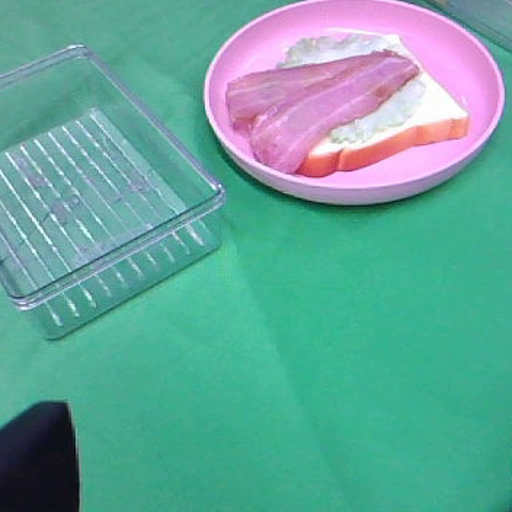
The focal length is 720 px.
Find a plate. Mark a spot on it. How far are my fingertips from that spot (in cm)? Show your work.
Where the fingertips would meet: at (293, 447), depth ≈ 12.1 cm
Plate: at (453, 57), depth ≈ 54.4 cm
Forward = object depth - fingertip depth = 54.4 - 12.1 = 42.3 cm
Right of the fingertips ≈ 12.0 cm
Down from the fingertips ≈ -18.4 cm
Distance = √(forward² + right² + down²) = √(42.3² + 12.0² + (-18.4)²) = 47.7 cm
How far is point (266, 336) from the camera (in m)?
0.419
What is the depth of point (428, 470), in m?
0.368
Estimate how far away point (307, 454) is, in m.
0.374
